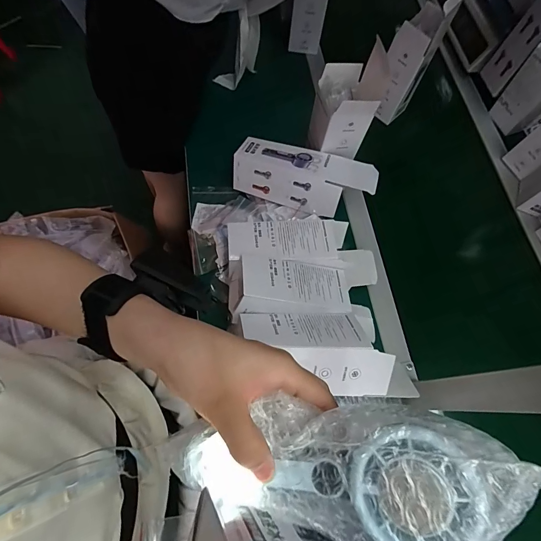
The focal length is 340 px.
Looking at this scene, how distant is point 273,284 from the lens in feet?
1.497

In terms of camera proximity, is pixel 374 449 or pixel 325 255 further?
pixel 325 255

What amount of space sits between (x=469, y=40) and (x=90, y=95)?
1.596 metres

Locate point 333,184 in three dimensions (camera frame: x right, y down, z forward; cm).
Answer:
(10.3, -14.1, 55.4)

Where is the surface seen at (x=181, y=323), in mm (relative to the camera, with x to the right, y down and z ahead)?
(-55, 33, 211)

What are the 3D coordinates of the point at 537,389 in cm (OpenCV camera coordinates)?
(21.7, 9.7, 27.5)

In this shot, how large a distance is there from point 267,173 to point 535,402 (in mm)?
468

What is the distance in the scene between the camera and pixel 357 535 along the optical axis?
15.9 centimetres

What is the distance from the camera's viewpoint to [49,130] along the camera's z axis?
174.4cm

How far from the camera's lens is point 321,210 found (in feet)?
1.927

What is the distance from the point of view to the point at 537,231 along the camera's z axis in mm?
651

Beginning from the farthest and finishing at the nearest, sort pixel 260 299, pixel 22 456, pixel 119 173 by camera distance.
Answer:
pixel 119 173 → pixel 260 299 → pixel 22 456

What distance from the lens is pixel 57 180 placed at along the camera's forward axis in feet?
6.382

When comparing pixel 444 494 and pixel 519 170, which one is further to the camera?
pixel 519 170

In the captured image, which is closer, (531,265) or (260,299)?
(260,299)

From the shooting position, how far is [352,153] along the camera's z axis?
1.970 feet

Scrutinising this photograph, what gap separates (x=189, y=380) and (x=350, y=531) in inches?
4.22

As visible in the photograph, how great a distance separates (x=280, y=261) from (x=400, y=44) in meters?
0.465

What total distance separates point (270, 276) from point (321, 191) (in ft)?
0.643

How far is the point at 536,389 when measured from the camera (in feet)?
0.905

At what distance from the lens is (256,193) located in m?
0.614

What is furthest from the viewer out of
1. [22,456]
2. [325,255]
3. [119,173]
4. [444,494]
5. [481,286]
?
[119,173]
